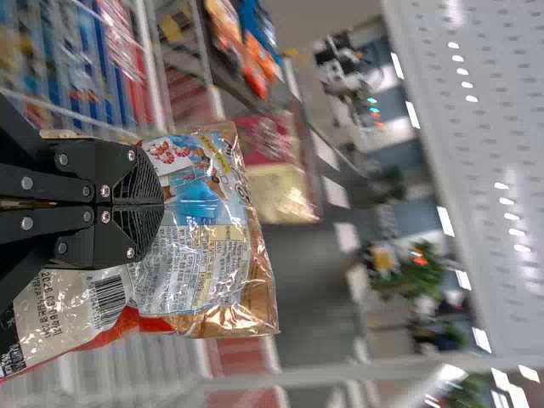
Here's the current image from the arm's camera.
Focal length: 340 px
The range from the camera to the surface at 485,237 is 336 mm.
The range from the camera to the surface at 83,83 is 453 mm.
The range from the camera to the surface at 458,136 is 352 mm.
The range from the camera to the surface at 285,186 is 390 mm.
The range from the camera to the surface at 130,28 is 512 mm.
The range from the camera to the surface at 44,46 is 442 mm.
